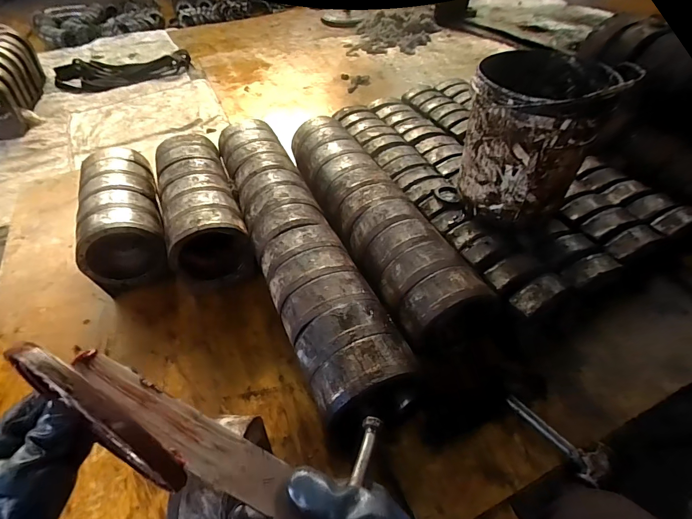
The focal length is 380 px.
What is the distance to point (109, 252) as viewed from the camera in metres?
1.108

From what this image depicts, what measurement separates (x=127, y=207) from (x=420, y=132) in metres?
0.964

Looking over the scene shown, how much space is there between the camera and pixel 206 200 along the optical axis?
1056 millimetres

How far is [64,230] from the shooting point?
1.327 metres

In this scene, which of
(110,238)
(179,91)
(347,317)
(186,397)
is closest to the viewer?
(347,317)

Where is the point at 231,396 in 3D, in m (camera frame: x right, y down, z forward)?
(-0.275, 0.328, 0.903)

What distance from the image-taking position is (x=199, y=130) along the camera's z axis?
69.88 inches

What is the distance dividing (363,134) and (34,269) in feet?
3.843

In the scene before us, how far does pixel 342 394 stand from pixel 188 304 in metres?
0.623

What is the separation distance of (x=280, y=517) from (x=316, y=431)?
0.611 metres

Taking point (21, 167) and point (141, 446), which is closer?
point (141, 446)

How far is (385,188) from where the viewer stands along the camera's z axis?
1.049m

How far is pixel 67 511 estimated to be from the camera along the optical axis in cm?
74.8

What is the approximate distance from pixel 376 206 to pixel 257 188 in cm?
35.5

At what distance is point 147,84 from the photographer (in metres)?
2.154

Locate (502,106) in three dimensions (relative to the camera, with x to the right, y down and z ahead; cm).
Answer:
(32.2, -31.4, 77.3)

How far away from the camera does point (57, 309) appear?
108.9cm

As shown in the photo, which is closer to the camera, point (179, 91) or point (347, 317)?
point (347, 317)

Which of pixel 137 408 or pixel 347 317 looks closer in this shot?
pixel 137 408

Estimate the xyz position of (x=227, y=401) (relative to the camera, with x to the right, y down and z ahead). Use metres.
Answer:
(-0.281, 0.336, 0.896)

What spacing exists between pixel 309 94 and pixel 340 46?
0.712m

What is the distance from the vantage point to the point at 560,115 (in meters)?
0.717

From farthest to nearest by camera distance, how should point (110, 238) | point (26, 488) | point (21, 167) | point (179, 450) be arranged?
point (21, 167) → point (110, 238) → point (26, 488) → point (179, 450)
